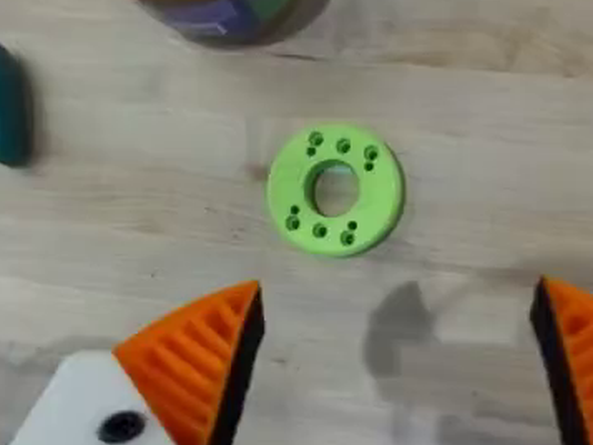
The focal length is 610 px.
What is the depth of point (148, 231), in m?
0.436
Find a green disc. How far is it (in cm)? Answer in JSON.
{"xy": [331, 146], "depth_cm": 39.9}
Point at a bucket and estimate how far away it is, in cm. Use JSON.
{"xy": [223, 9], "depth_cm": 36.6}
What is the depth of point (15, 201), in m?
0.452
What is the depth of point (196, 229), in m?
0.431
